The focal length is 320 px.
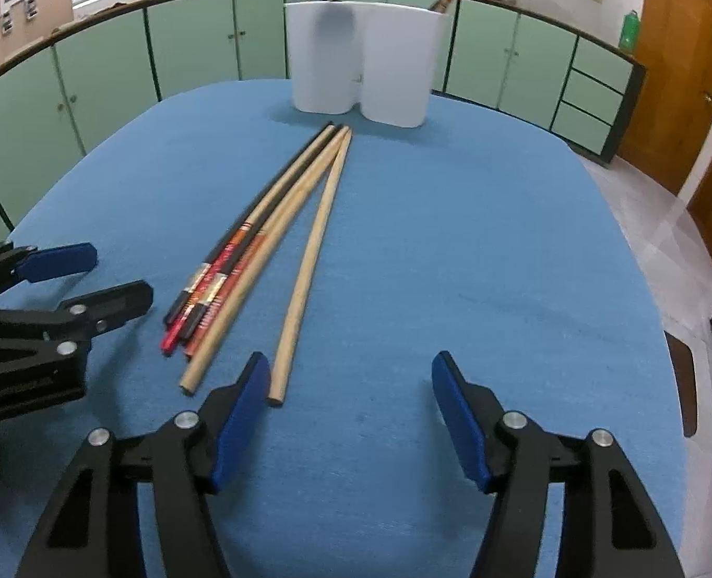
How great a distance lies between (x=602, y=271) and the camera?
179 mm

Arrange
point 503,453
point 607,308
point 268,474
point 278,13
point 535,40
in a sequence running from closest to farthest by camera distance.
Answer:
point 503,453, point 268,474, point 607,308, point 535,40, point 278,13

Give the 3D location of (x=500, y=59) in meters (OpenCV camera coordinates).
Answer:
(0.862, -1.341, 1.375)

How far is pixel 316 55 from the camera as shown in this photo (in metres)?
0.24

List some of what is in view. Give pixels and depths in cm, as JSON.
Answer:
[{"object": "lone pale chopstick", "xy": [305, 272], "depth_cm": 15.8}]

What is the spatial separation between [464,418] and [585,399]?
0.322 ft

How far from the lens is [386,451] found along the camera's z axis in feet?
0.37

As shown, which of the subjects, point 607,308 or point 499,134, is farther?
point 499,134

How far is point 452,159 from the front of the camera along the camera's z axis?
24.8 centimetres

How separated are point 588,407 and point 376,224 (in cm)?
15.9

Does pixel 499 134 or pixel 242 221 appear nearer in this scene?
pixel 242 221

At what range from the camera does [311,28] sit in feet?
0.71

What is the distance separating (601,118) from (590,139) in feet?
0.55

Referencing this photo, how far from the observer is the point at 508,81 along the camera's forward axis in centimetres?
145.7

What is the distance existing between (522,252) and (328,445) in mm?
160

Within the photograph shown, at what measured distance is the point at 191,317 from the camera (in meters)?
0.14

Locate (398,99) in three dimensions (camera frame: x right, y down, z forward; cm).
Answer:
(4.0, -17.7, 25.9)

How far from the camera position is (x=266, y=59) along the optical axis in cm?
144.5
